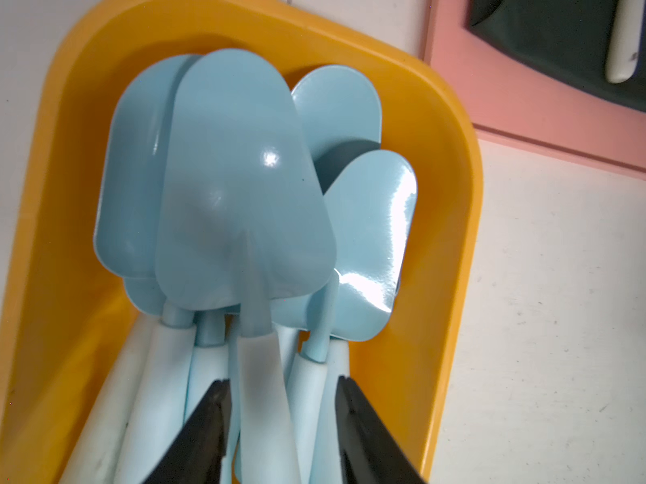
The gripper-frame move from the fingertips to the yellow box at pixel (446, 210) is 0.074m right, 0.042m up and 0.053m forward.
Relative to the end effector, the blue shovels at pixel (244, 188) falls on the left.
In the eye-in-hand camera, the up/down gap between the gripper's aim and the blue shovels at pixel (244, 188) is 0.057m up.
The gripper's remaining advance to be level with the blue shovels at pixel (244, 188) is 0.036m.
